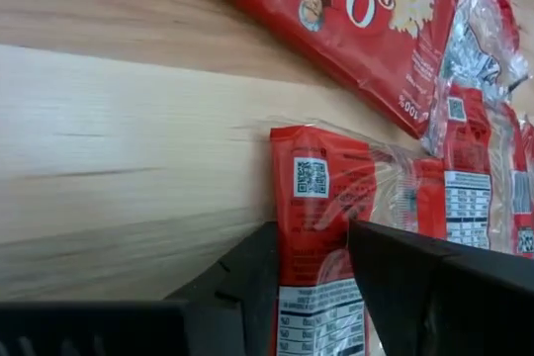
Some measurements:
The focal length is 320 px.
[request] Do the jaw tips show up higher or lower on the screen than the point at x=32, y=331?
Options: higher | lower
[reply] higher
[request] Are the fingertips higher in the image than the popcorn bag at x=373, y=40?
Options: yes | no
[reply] no
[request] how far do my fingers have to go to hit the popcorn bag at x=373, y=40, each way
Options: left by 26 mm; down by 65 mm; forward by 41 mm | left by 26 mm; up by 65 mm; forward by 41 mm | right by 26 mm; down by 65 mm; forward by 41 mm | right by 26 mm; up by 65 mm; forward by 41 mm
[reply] right by 26 mm; up by 65 mm; forward by 41 mm
